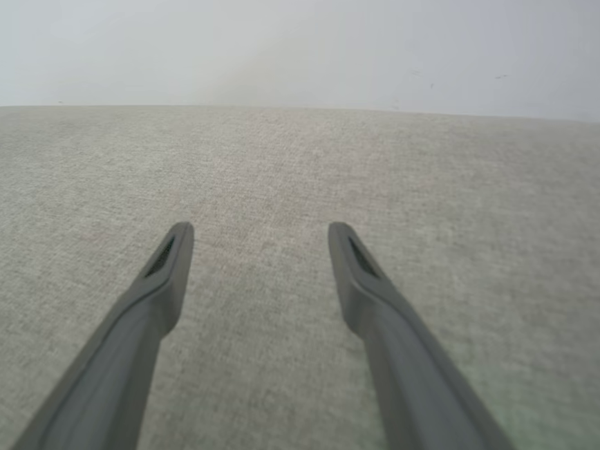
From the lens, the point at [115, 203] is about 15.6 centimetres away.
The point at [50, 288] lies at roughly 11.3 centimetres from the camera.
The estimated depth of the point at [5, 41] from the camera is 57.2 centimetres.
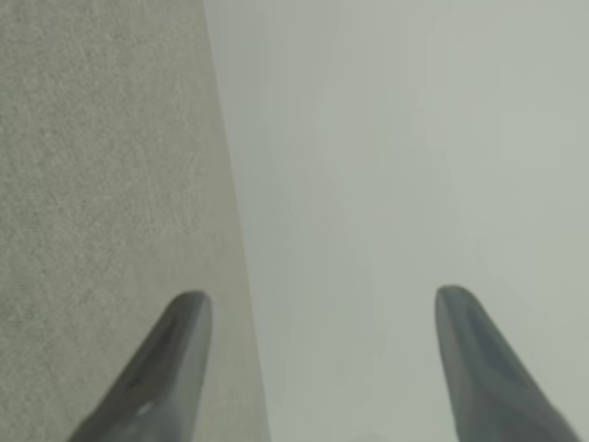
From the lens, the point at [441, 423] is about 84.8 centimetres away.
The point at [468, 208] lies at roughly 66.0 centimetres from the camera.
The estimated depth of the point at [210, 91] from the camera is 35.3 centimetres.
